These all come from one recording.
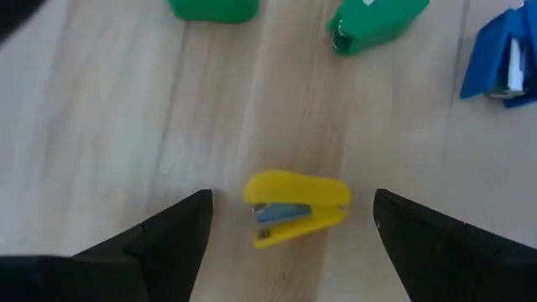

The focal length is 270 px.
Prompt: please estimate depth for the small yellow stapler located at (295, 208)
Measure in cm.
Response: about 9.9 centimetres

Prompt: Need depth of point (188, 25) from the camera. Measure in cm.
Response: about 12.0 centimetres

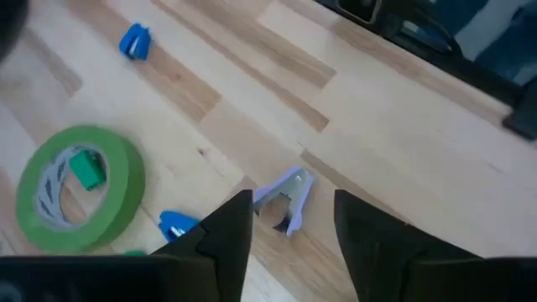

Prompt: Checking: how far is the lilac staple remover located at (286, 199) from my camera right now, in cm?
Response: about 23.4 centimetres

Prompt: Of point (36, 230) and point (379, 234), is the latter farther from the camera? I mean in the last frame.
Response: nope

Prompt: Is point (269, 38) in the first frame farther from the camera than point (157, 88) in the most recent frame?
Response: nope

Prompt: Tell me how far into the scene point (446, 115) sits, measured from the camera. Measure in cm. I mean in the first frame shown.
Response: about 11.8 centimetres

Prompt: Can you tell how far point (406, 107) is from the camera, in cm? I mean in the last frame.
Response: about 23.6 centimetres

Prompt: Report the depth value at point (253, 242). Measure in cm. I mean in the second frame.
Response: about 22.9 centimetres

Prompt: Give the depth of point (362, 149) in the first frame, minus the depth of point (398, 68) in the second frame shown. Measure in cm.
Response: -13.1 centimetres

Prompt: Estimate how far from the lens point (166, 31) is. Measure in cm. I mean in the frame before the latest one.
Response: about 12.0 centimetres

